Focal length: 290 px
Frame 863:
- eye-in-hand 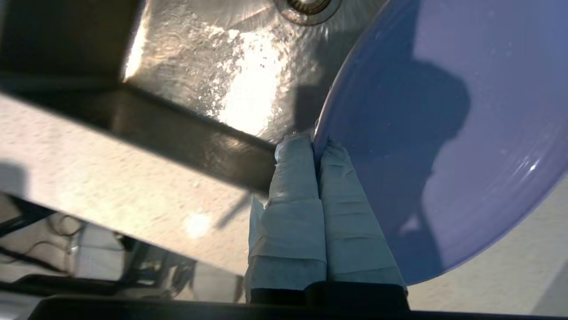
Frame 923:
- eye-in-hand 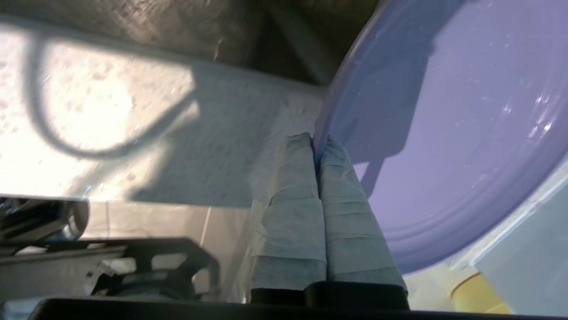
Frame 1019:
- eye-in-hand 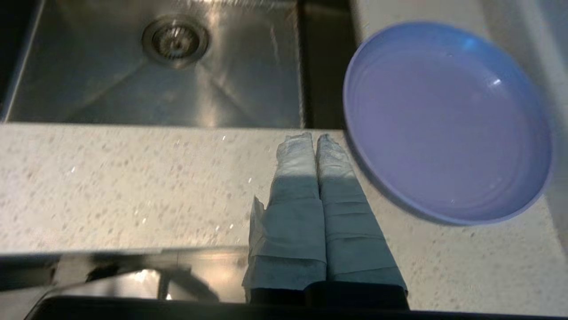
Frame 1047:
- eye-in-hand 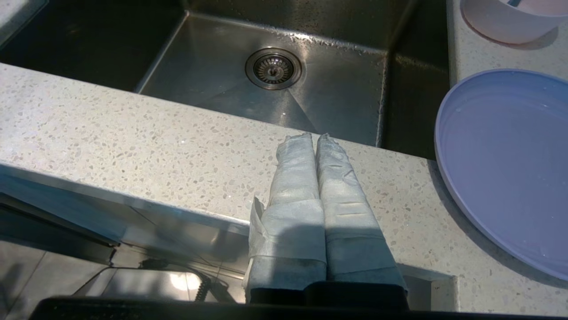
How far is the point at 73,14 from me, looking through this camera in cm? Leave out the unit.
39.6
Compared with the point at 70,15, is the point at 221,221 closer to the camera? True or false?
true
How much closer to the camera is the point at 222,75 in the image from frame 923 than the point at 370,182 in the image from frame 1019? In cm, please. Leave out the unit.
9.6
